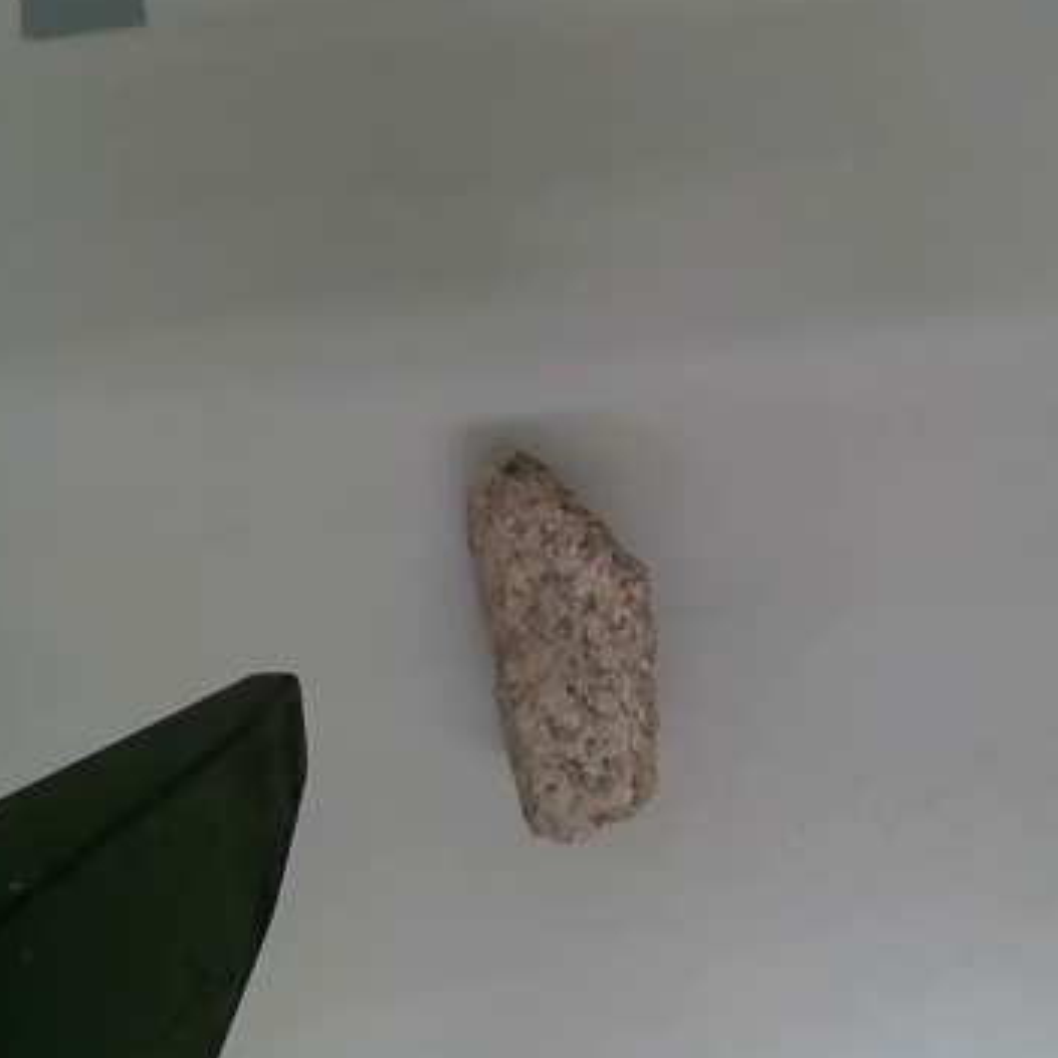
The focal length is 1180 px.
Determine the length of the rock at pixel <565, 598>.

about 6.7 centimetres

